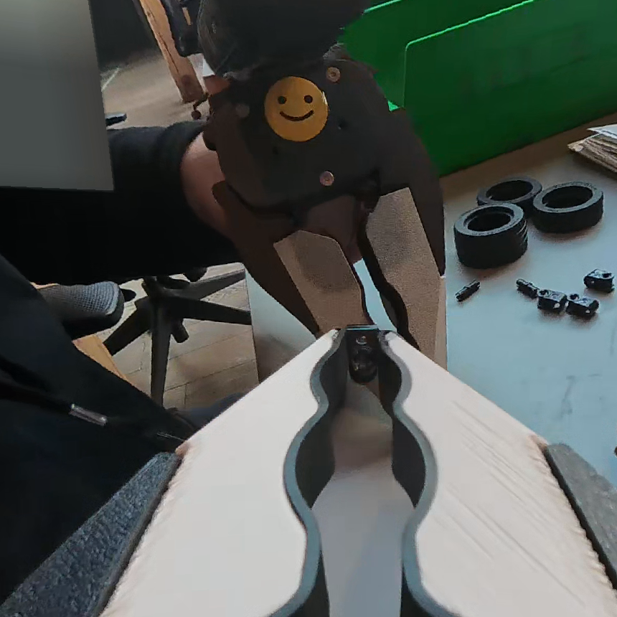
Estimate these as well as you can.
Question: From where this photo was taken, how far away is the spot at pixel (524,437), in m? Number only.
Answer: 0.093

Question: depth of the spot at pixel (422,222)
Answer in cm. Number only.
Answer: 25.0

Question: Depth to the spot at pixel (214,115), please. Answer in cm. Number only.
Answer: 25.0

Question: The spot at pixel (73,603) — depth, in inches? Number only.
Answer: 2.7

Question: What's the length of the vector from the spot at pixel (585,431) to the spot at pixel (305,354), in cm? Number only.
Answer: 15.8

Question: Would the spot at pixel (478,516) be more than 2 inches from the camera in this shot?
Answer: Yes

